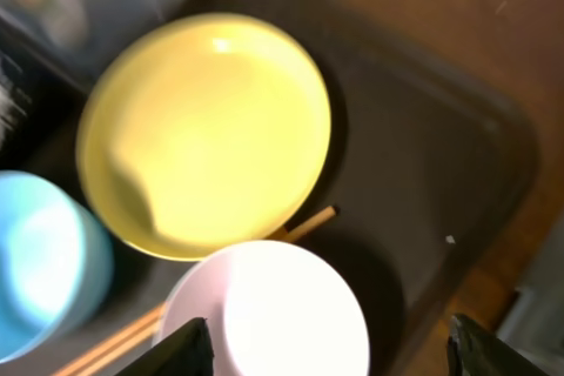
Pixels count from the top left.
The gripper won't move. Which way, right or left in this image, does the yellow plate @ (203, 134) have to travel to get in line with it?
right
Taking the yellow plate @ (203, 134) as reference, does the black tray @ (431, 165) lie to the right or left of it in the picture?
right
Will the fingertips stop short of the black tray @ (431, 165) if the gripper is pushed forward 40 centimeters?
no
